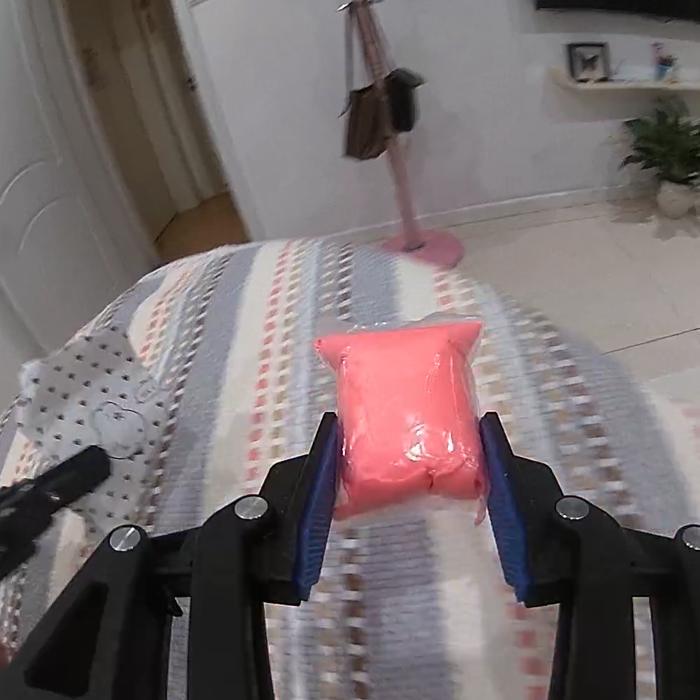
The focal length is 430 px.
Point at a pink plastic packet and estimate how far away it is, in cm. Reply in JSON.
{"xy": [408, 408], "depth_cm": 11.0}
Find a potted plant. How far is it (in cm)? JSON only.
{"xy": [673, 149], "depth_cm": 143.4}
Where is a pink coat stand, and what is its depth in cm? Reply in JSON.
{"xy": [400, 186], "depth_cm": 154.4}
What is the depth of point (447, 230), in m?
1.873
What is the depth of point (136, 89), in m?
2.300
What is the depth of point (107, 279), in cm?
168.8
